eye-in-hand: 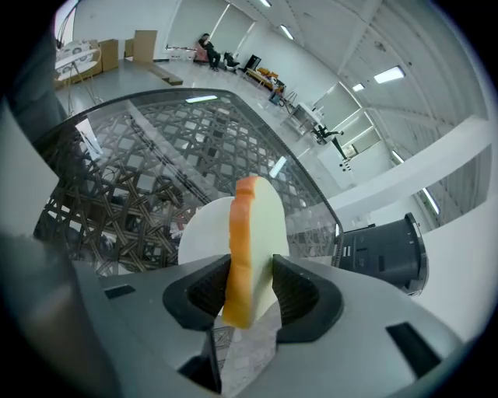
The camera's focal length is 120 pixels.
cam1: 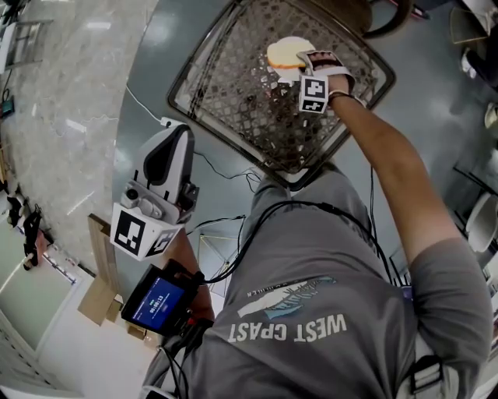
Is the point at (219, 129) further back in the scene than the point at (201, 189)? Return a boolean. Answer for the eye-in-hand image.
True

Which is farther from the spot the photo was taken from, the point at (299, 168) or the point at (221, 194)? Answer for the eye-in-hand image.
The point at (299, 168)

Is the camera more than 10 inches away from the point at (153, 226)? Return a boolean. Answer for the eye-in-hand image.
False

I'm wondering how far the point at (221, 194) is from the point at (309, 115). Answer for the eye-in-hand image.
130.5 inches

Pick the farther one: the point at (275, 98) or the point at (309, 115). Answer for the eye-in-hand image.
The point at (275, 98)

